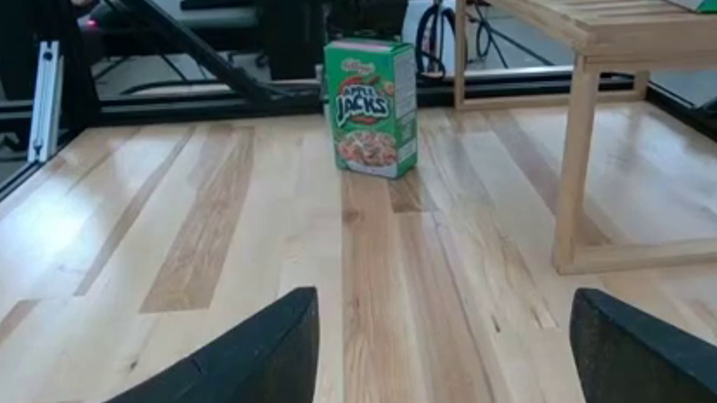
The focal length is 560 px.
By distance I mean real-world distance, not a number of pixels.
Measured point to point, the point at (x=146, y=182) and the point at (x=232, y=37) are 0.621 m apart.
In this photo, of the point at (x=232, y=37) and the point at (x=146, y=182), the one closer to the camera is the point at (x=146, y=182).
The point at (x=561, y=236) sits 0.376 m from the camera.
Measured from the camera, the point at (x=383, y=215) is 0.483 m away.
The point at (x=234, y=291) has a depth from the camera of 0.399 m.
